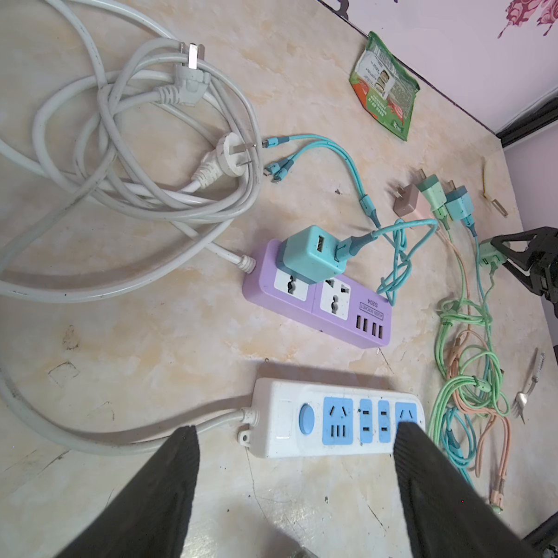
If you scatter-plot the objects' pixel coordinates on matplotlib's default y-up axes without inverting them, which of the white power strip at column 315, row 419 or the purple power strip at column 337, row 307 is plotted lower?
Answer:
The purple power strip.
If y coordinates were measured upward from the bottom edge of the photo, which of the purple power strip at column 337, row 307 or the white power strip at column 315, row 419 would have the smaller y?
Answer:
The white power strip.
